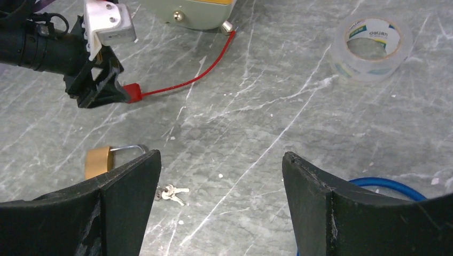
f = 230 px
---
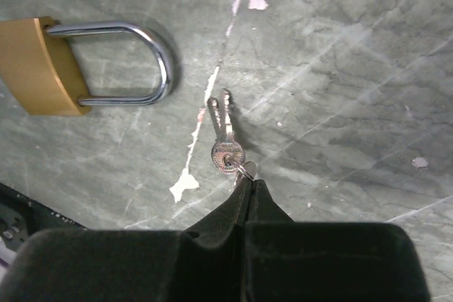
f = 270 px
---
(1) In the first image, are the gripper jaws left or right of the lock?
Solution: Right
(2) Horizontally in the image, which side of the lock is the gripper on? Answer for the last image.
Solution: Right
